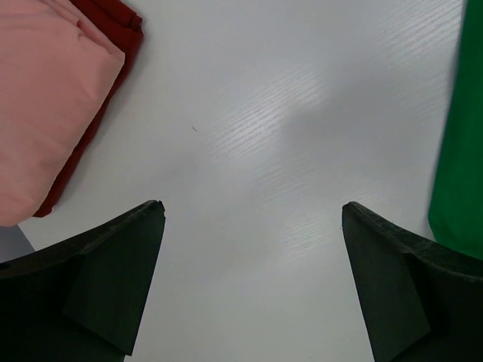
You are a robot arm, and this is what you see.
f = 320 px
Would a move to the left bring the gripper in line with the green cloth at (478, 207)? no
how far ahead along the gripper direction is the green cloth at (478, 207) 3 inches
